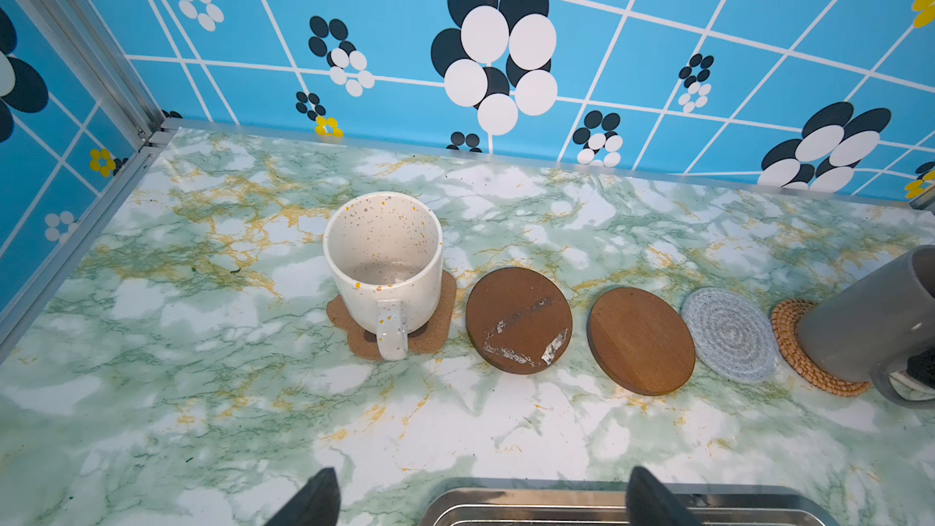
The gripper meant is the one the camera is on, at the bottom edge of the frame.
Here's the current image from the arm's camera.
Left or right of the claw is the dark brown disc at <519, 318>?
Answer:
right
Figure out the distance from the fingertips to the grey woven coaster at <728, 325>.
Answer:
39.3 cm
Give the along-axis distance from the fingertip plane to the dark brown disc at <519, 318>.
Answer:
23.6 cm
